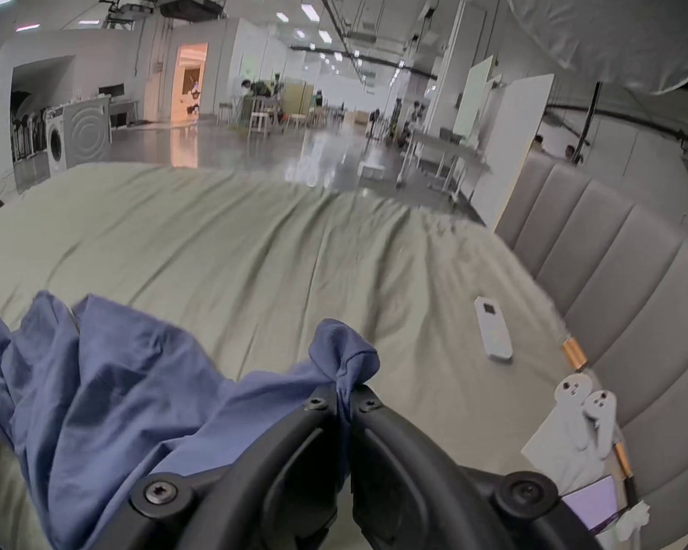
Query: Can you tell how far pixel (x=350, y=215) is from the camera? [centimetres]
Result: It's 67.0 cm away.
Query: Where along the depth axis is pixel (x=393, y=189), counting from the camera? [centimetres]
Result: 280.6 cm, roughly.
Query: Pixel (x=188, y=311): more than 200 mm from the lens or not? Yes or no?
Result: yes
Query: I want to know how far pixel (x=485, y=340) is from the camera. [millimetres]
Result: Pixel (x=485, y=340) sits about 378 mm away.
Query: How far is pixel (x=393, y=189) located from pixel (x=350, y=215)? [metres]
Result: Around 2.348 m.
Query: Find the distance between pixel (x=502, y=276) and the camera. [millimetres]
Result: It's about 583 mm away.
